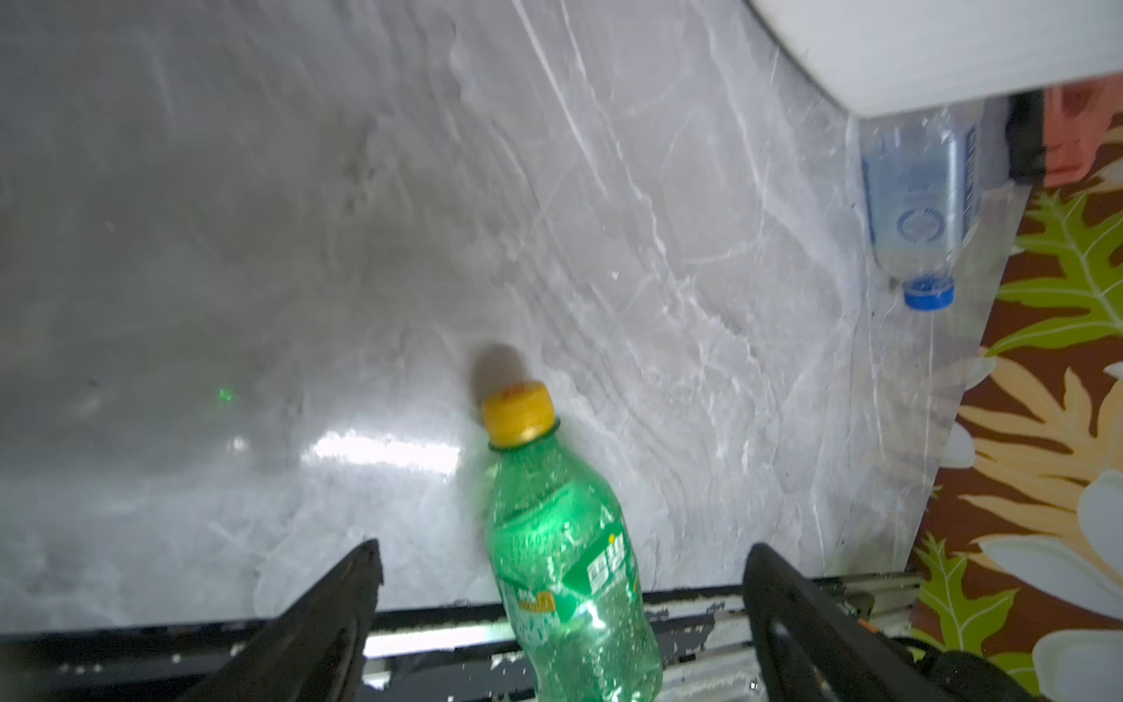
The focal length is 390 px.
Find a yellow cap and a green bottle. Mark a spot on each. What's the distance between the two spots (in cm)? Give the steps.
Yellow cap: pixel (516, 410), depth ≈ 15.5 cm
Green bottle: pixel (559, 544), depth ≈ 15.0 cm
Gap in the image plane ≈ 5.0 cm
Depth gap = 15.5 − 15.0 = 0.5 cm
Straight-line distance = √(gap in the image plane² + depth gap²) = √(5.0² + 0.5²) = 5.0 cm
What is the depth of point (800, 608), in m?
0.073
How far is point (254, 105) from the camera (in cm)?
12.1
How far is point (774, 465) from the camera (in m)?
0.314
